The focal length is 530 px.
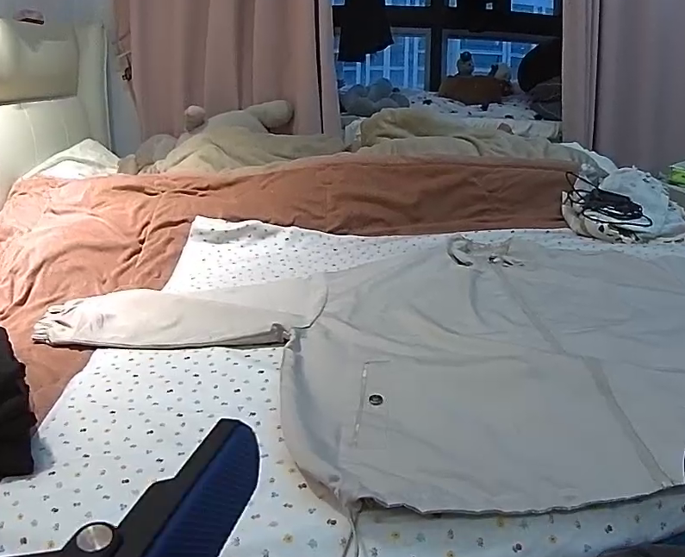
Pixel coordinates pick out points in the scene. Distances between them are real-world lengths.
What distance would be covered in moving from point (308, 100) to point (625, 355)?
1.540m

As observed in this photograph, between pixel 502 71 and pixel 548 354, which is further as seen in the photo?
pixel 502 71

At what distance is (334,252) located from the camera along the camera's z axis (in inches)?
41.46

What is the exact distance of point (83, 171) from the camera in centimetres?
141.7

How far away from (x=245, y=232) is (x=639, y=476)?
0.904 meters

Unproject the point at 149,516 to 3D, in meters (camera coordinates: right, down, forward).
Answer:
(-0.036, 0.040, 0.083)

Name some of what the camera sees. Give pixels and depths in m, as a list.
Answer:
- beige jacket (539, 372): 0.521 m
- bed (144, 426): 0.517 m

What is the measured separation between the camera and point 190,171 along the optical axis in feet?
4.144

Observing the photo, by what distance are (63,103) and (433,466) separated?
1692 millimetres

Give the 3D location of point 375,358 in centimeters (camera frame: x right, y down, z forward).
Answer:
(3.6, 9.0, 60.3)

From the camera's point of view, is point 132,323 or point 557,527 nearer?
point 557,527

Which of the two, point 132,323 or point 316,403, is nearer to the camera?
point 316,403

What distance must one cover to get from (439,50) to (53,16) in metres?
1.907

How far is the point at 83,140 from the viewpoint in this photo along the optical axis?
1.644 metres

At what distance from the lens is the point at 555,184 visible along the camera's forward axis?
1.249m

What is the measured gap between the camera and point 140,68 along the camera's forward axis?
1.791 m

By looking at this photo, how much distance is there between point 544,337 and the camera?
0.620 m

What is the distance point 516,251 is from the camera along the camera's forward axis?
3.155 ft
